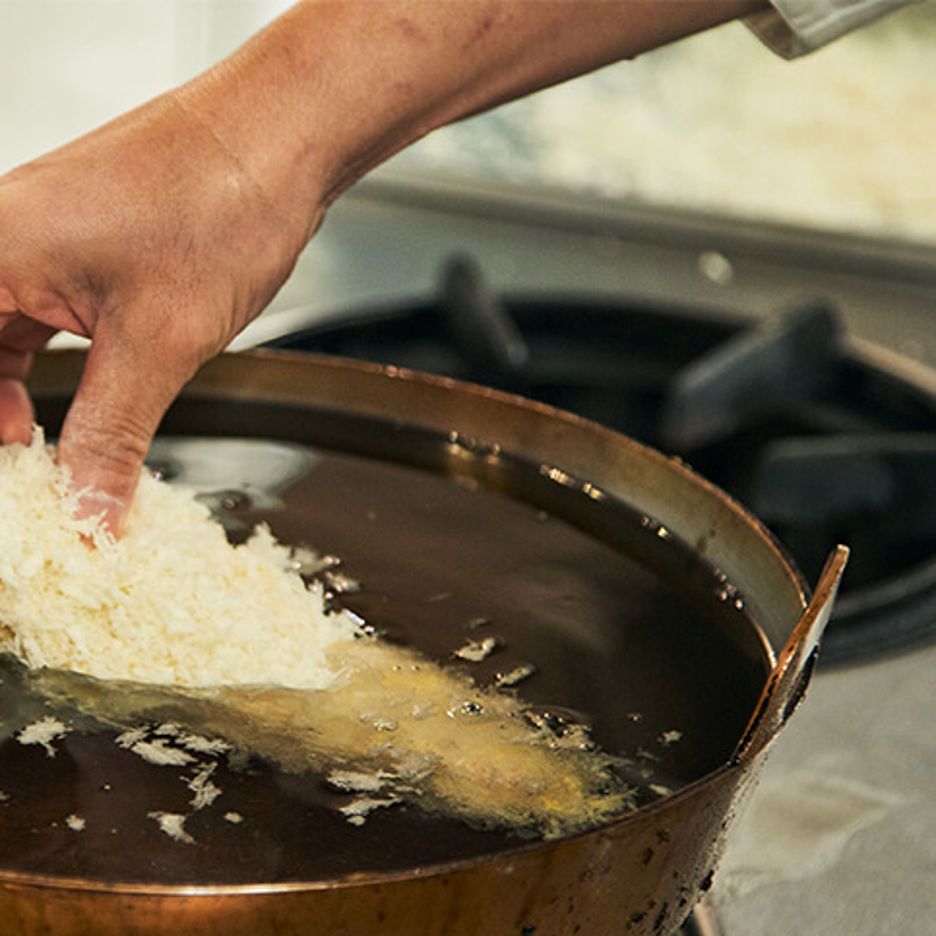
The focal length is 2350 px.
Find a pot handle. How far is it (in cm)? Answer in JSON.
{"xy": [793, 661], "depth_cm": 69.9}
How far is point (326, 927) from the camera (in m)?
0.647
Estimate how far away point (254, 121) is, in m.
0.819
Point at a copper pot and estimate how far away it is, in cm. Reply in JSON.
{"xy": [130, 933], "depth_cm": 64.5}
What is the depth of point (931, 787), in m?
0.946
